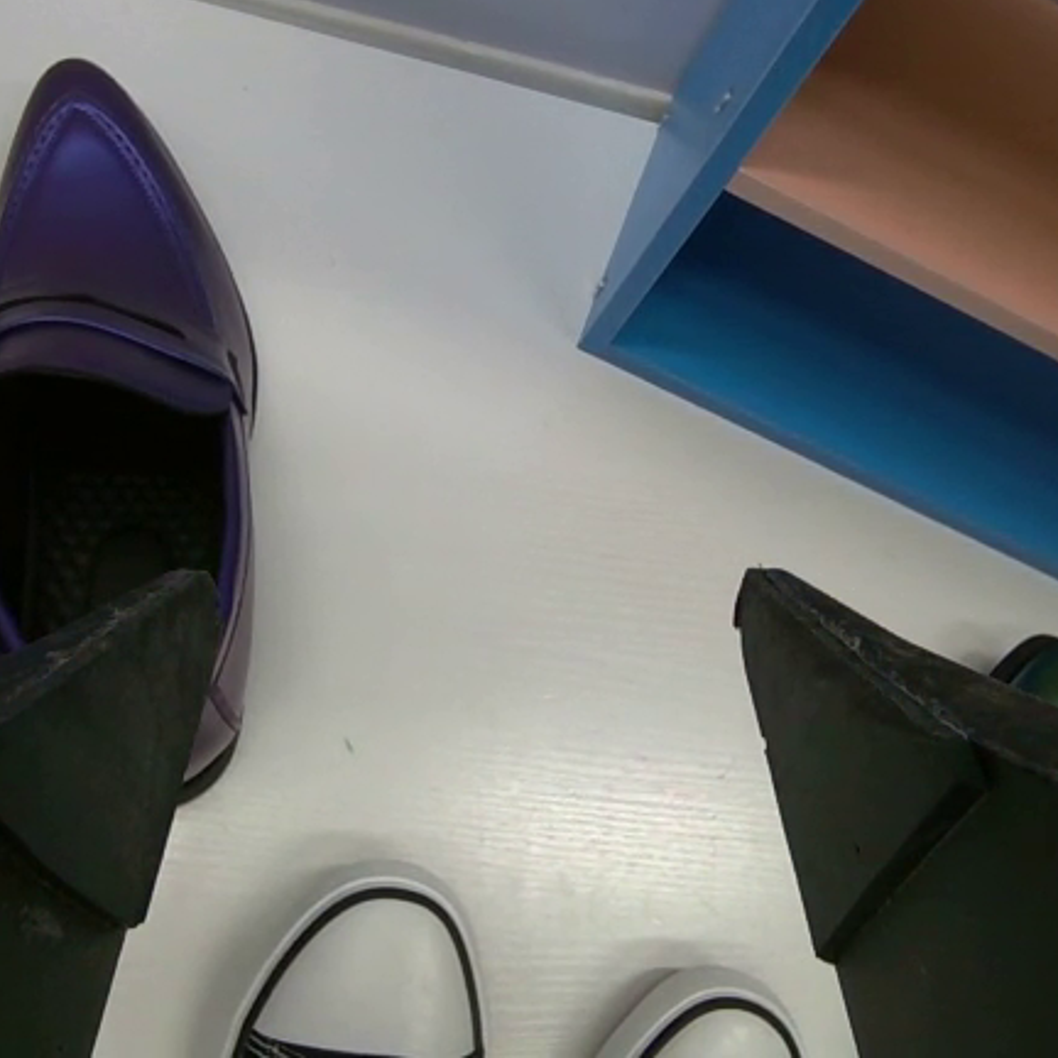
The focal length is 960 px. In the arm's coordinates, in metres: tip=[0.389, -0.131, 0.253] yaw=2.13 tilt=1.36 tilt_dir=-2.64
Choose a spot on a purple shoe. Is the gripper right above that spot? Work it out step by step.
Purple shoe: pixel (106, 378)
Going straight down, the gripper lands at: (311, 802)
Offset right in the image ≈ -0.085 m
Offset up in the image ≈ 0.111 m
Image right, in the arm's axes = (cos(yaw), sin(yaw)) = (cos(2.13), sin(2.13)) = (-0.531, 0.848)
Image up, in the arm's axes = (-sin(yaw), cos(yaw)) = (-0.848, -0.531)
Move = offset right * image right + offset up * image up = -0.085 * (-0.531, 0.848) + 0.111 * (-0.848, -0.531) = (-0.049, -0.131) m
Goal = tip + move = (0.389, -0.131) + (-0.049, -0.131) = (0.340, -0.262) m
Distance to move = sqrt((-0.049)^2 + (-0.131)^2) = 0.140 m
Lined up (within 0.02 m)? 0.140 >= 0.02, so no
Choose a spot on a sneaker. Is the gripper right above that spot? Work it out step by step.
Sneaker: pixel (368, 978)
Going straight down, the gripper lands at: (311, 802)
Offset right in the image ≈ 0.019 m
Offset up in the image ≈ -0.059 m
Image right, in the arm's axes = (cos(yaw), sin(yaw)) = (cos(2.13), sin(2.13)) = (-0.531, 0.848)
Image up, in the arm's axes = (-sin(yaw), cos(yaw)) = (-0.848, -0.531)
Move = offset right * image right + offset up * image up = 0.019 * (-0.531, 0.848) + (-0.059) * (-0.848, -0.531) = (0.040, 0.047) m
Goal = tip + move = (0.389, -0.131) + (0.040, 0.047) = (0.429, -0.084) m
Distance to move = sqrt(0.040^2 + 0.047^2) = 0.062 m
Lined up (within 0.02 m)? 0.062 >= 0.02, so no
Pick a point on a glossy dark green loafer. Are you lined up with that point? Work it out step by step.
Glossy dark green loafer: pixel (1049, 667)
Going straight down, the gripper lands at: (311, 802)
Offset right in the image ≈ 0.309 m
Offset up in the image ≈ 0.062 m
Image right, in the arm's axes = (cos(yaw), sin(yaw)) = (cos(2.13), sin(2.13)) = (-0.531, 0.848)
Image up, in the arm's axes = (-sin(yaw), cos(yaw)) = (-0.848, -0.531)
Move = offset right * image right + offset up * image up = 0.309 * (-0.531, 0.848) + 0.062 * (-0.848, -0.531) = (-0.217, 0.229) m
Goal = tip + move = (0.389, -0.131) + (-0.217, 0.229) = (0.172, 0.098) m
Distance to move = sqrt((-0.217)^2 + 0.229^2) = 0.315 m
Lined up (within 0.02 m)? 0.315 >= 0.02, so no
